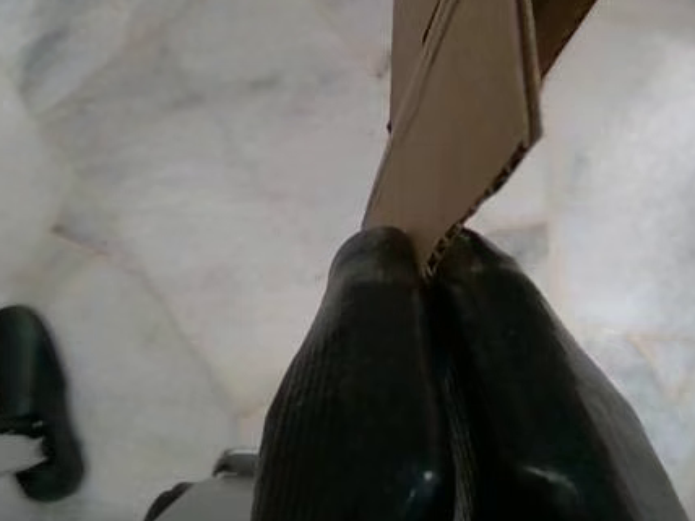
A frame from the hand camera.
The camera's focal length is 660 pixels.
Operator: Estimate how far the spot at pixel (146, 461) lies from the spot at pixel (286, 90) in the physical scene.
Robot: About 41.2cm.
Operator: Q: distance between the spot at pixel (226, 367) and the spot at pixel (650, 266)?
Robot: Roughly 43.2cm.
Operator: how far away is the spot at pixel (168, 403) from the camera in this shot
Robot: It's about 69.0cm away.
